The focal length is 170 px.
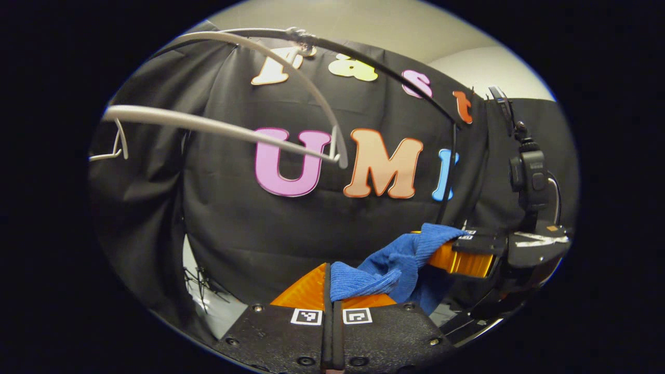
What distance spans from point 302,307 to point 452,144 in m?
0.481

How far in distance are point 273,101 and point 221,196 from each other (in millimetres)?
480

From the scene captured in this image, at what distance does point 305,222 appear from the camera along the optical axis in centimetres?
61.9

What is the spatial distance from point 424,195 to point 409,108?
1.466ft

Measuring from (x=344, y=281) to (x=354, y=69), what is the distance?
0.828 m

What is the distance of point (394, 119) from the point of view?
0.596 m

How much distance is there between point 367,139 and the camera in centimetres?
58.8

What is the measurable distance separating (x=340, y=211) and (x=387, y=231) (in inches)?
9.39

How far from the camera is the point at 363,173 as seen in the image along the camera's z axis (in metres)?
0.608

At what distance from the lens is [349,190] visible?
2.018ft

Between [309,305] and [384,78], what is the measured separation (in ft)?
2.804

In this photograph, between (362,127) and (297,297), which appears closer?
(297,297)

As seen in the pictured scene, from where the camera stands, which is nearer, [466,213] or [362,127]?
[362,127]

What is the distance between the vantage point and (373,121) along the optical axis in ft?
1.925

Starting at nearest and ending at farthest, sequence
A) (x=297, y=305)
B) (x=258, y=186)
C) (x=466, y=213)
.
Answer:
(x=297, y=305) < (x=258, y=186) < (x=466, y=213)

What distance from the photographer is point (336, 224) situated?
2.082ft

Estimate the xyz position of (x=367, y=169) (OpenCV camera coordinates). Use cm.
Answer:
(13.1, -8.9, 60.6)

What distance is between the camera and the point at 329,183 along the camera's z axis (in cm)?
60.5

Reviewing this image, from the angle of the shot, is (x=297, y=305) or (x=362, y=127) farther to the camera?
(x=362, y=127)

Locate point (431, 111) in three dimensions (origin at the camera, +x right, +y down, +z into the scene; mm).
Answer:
(479, -428, 614)

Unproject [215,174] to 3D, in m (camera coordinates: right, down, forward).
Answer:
(-0.474, -0.070, 0.550)

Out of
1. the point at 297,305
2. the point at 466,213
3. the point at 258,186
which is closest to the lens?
the point at 297,305

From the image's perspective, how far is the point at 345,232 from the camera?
2.116 ft
